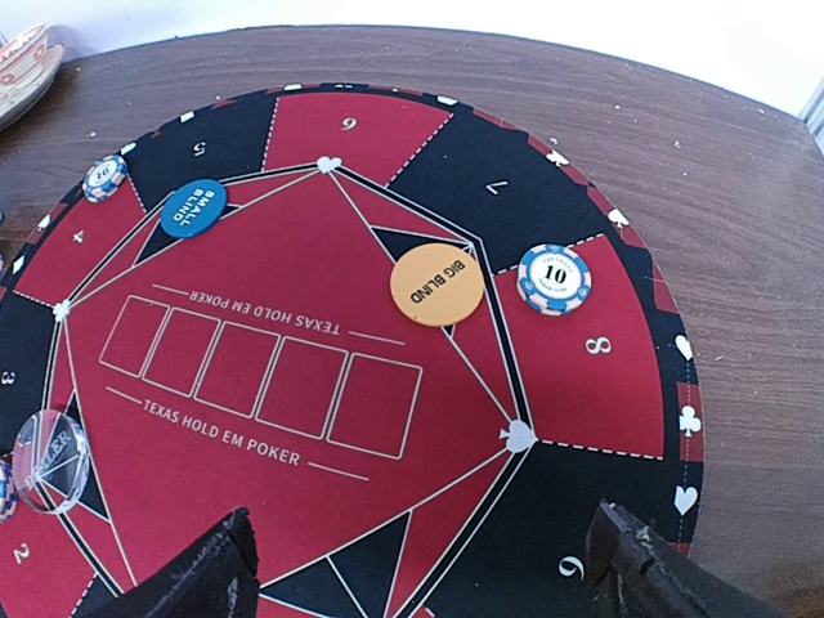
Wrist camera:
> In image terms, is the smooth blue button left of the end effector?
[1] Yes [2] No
[1] Yes
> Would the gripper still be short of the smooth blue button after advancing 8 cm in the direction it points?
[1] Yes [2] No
[1] Yes
